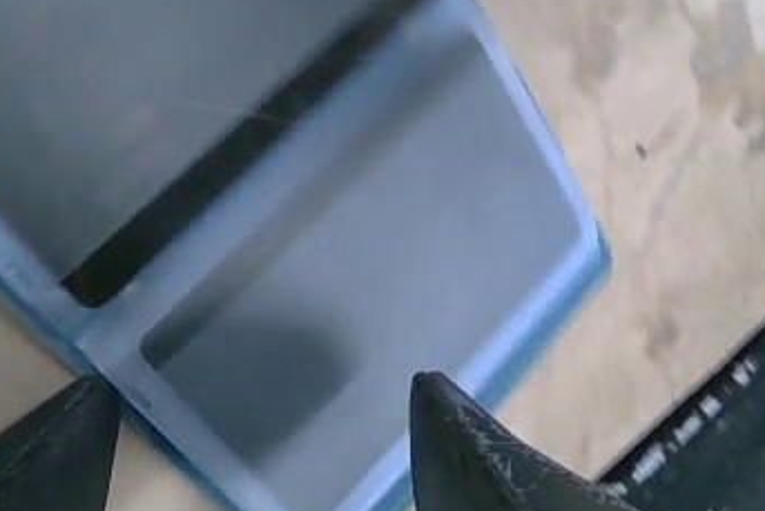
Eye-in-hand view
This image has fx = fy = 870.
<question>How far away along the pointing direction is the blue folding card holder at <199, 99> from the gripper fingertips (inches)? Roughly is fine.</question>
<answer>Approx. 1 inch.</answer>
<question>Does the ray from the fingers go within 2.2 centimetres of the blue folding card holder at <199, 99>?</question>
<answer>No</answer>
